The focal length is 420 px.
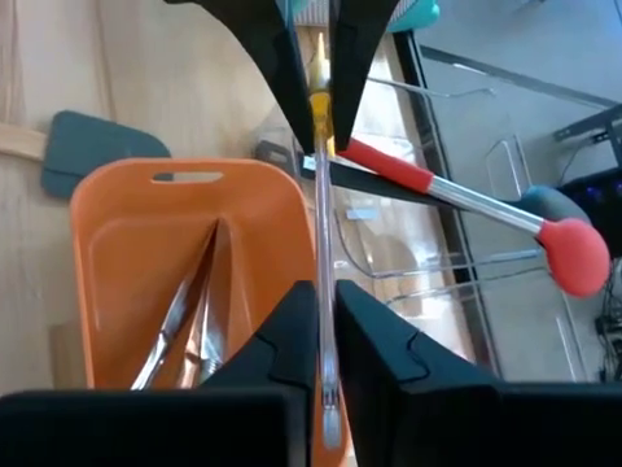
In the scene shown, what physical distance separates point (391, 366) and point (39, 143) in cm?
29.1

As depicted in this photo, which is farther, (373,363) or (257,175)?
(257,175)

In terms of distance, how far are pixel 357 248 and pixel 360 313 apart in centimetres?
33.0

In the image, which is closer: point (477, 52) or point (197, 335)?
point (197, 335)

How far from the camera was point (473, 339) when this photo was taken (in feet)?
1.56

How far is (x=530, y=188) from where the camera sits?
16.69 inches

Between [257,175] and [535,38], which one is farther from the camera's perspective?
[535,38]

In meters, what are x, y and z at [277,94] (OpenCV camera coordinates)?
(-0.011, -0.047, 0.140)

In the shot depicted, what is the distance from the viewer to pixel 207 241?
0.32 metres

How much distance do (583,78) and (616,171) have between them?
4.173 feet

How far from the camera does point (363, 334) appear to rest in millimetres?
77

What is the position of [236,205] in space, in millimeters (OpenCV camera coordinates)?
(-56, -21, 314)

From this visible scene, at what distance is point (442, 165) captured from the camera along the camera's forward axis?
19.71 inches

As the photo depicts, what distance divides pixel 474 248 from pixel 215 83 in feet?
1.06

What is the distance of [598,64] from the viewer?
11.743 ft

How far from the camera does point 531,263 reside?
39.4cm

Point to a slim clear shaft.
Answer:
(324,195)

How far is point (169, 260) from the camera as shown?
300 mm
